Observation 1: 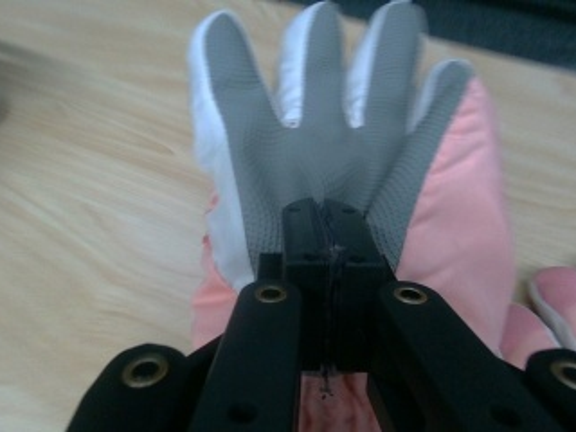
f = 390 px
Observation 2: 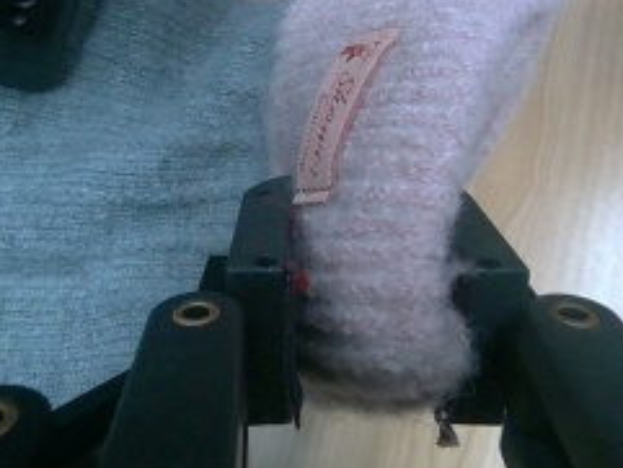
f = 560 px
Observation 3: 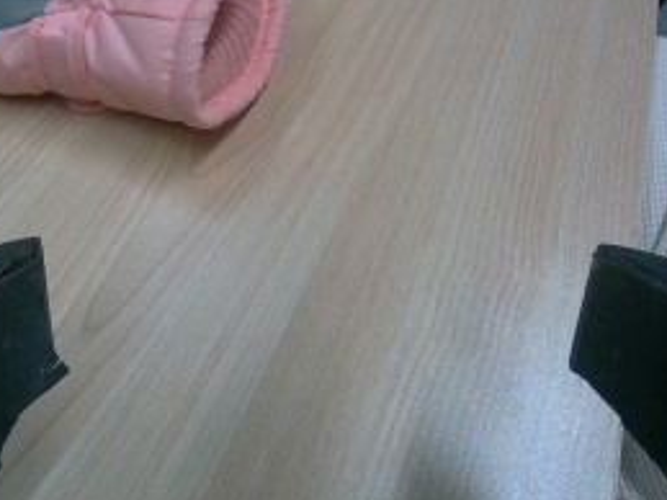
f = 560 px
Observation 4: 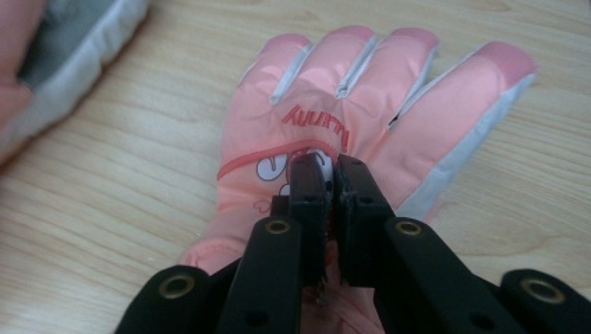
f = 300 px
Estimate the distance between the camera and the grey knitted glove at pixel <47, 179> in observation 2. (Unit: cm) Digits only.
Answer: 11.8
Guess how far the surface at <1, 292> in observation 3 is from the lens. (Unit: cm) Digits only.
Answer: 7.1
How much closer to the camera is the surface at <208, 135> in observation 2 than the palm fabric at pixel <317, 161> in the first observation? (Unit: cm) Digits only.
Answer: 4.1
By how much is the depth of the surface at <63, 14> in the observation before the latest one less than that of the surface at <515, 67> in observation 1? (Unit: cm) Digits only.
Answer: 13.2
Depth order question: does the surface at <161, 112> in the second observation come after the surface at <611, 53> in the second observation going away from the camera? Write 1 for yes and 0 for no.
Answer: 0
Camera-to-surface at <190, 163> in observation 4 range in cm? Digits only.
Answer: 14.4
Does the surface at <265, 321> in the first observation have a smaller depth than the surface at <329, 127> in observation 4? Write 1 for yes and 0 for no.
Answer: 1
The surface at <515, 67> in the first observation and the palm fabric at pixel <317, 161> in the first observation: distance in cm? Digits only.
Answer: 22.7
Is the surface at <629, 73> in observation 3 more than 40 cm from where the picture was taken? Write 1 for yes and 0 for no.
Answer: 0
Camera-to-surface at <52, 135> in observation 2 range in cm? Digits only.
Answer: 12.3
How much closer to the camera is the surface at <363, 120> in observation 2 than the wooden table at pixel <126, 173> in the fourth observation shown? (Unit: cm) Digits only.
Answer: 4.9
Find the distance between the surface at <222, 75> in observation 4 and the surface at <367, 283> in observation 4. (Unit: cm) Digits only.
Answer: 13.1
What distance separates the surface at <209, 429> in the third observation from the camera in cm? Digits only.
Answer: 12.7
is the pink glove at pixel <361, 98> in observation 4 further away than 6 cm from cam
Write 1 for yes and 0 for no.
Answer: 1
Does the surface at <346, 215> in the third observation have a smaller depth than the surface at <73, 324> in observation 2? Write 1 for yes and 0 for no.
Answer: 0
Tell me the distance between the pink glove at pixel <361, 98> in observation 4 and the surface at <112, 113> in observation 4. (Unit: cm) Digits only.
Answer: 12.2
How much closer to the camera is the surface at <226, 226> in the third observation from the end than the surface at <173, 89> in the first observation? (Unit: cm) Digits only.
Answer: 17.4
